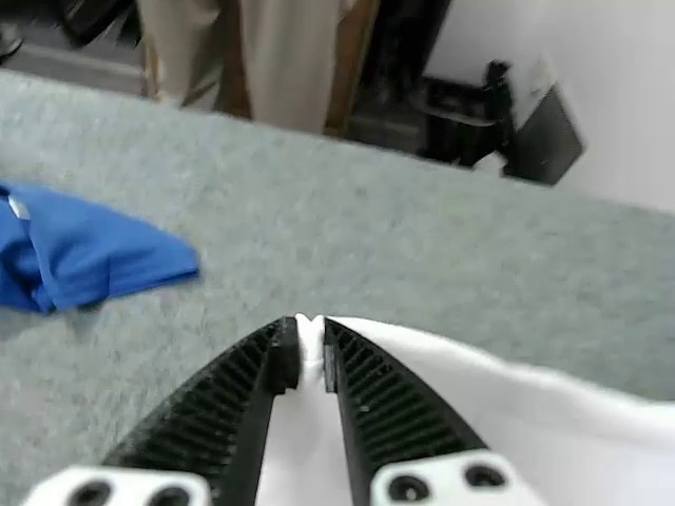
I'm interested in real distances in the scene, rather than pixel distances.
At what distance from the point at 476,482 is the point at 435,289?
35.6 cm

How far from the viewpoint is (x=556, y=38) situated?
1.009 meters

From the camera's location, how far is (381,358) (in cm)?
10.9

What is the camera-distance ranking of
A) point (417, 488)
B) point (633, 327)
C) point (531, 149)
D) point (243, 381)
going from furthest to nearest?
1. point (531, 149)
2. point (633, 327)
3. point (243, 381)
4. point (417, 488)

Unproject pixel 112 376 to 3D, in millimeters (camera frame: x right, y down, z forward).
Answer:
(-156, 95, 355)

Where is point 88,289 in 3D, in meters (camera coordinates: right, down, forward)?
(-0.178, 0.031, 0.363)

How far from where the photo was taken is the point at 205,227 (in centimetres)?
43.5

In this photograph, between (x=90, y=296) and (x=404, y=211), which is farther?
(x=404, y=211)

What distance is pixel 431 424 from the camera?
88 millimetres

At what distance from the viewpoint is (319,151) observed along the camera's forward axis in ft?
1.638

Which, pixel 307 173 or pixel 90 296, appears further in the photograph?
pixel 307 173

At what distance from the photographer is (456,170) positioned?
504 millimetres

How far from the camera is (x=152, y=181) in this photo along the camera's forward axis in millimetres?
456

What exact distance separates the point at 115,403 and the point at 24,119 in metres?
0.314

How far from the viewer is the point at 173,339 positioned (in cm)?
37.6

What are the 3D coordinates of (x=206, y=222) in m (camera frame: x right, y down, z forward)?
(-0.108, -0.022, 0.438)

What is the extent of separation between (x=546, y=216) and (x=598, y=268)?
6.8 centimetres

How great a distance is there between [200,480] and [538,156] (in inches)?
42.17

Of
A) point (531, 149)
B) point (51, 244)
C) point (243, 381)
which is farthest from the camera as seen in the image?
point (531, 149)

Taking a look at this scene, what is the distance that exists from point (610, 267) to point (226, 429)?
1.539ft

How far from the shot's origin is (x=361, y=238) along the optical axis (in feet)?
1.468

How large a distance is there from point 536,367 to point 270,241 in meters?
0.247

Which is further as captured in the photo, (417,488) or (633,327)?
(633,327)
